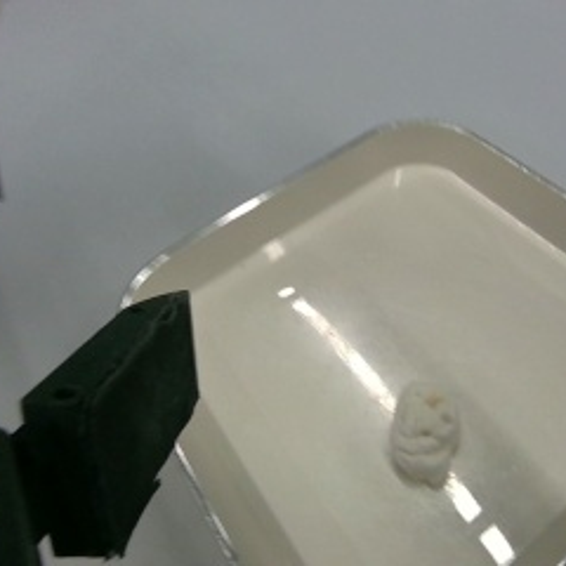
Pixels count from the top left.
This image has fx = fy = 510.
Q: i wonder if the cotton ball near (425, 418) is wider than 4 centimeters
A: no
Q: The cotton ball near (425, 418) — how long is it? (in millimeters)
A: 25 millimeters
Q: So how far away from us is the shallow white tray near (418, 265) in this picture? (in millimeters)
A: 187 millimeters
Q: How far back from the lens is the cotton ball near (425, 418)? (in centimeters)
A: 14.1 centimeters
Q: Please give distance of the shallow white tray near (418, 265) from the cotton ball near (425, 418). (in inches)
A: 2.5 inches
